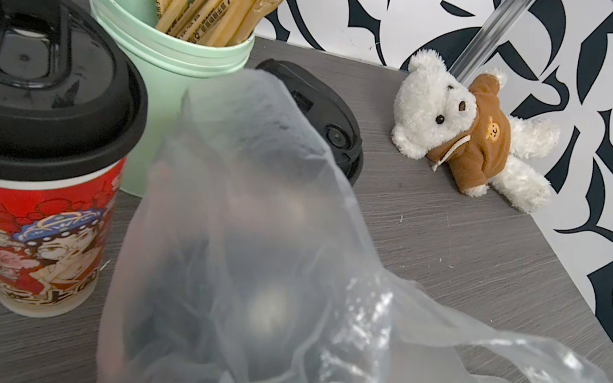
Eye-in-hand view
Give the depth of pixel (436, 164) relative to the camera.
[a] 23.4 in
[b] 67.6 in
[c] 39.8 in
a
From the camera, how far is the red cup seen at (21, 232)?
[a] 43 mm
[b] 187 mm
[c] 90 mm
b
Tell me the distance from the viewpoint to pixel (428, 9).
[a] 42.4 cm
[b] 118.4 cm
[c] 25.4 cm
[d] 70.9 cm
d
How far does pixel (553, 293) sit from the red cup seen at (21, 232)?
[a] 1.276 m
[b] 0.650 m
b
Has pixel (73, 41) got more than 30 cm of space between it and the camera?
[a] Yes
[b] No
b
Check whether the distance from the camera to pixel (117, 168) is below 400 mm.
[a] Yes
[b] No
a
